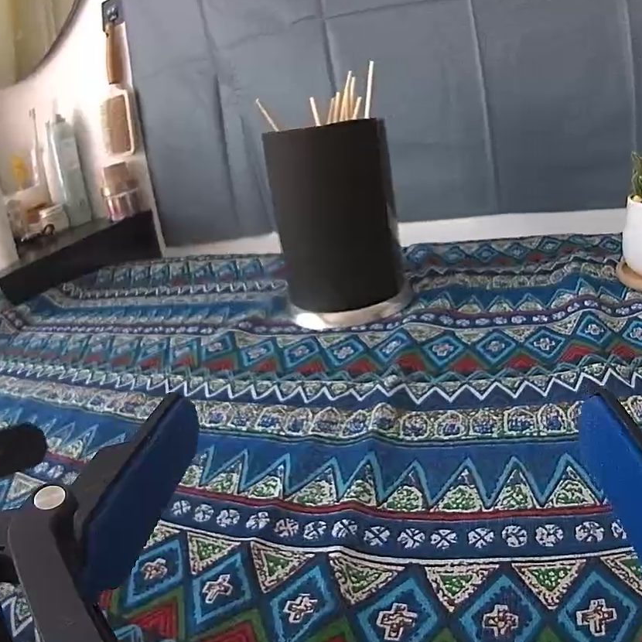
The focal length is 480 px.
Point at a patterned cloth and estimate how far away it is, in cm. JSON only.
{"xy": [385, 556], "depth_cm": 16.8}
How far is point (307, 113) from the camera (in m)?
0.661
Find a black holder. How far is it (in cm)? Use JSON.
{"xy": [329, 175], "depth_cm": 36.4}
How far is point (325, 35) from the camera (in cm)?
61.7
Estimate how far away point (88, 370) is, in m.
0.356
